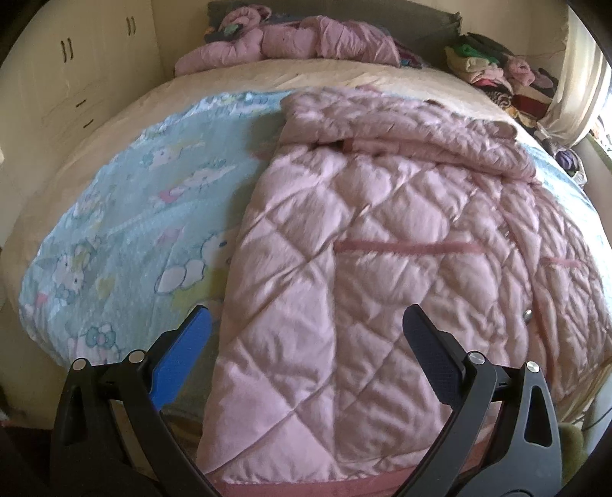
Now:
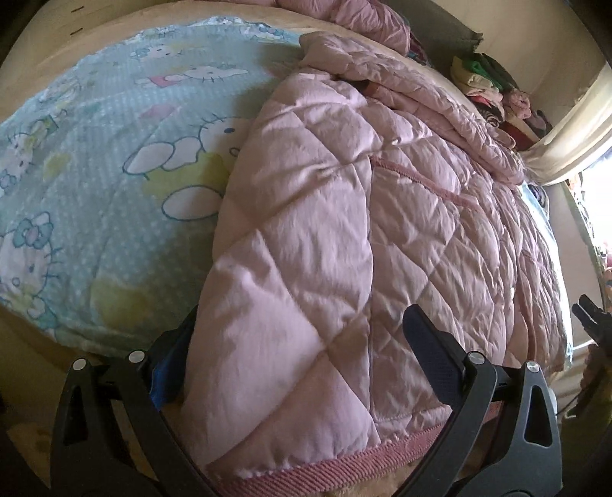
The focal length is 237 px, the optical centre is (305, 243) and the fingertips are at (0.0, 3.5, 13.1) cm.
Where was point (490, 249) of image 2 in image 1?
[478, 291]
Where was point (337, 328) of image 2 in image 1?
[301, 396]
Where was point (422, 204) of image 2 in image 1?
[381, 278]
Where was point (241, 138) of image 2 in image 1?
[231, 251]
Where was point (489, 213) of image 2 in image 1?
[485, 242]
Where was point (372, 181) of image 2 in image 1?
[335, 267]
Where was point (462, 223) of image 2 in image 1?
[441, 275]
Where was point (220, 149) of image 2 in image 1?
[219, 262]
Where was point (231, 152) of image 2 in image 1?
[227, 263]
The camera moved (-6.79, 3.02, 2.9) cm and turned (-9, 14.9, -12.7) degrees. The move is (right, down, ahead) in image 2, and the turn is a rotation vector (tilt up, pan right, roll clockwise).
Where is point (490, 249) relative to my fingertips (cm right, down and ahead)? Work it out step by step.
In image 1: (478, 291)
Lens distortion: too large to triangulate
Estimated depth ≈ 15.7 cm
Right of the camera ≈ 15.9 cm
Down from the camera ≈ 0.5 cm
From the fingertips = (right, down, depth) − fingertips = (15.9, 0.5, 15.7) − (0.0, 3.5, 13.1) = (15.9, -3.0, 2.6) cm
Between the fingers? no
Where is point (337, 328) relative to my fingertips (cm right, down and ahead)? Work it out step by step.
In image 1: (301, 396)
Lens distortion: noticeable, but triangulation still works here
Without the rotation = (301, 396) rotated by (9, -14.9, 12.7) degrees = (212, 343)
Parallax in x = 212 − 337 = -125 px
Pixels from centre = 212 − 305 = -93 px
Depth = (focal length × move right − pixels from centre × move ahead) / parallax = (237 × (-6.79) − (-93) × 2.9) / (-125) = (-1609.23 − (-269.7)) / (-125) = -1339.53 / (-125) = 10.7 cm
Right of the camera ≈ 1.5 cm
Down from the camera ≈ 4.0 cm
From the fingertips = (right, down, depth) − fingertips = (1.5, 4.0, 10.7) − (0.0, 3.5, 13.1) = (1.5, 0.5, -2.4) cm
Between the fingers? yes
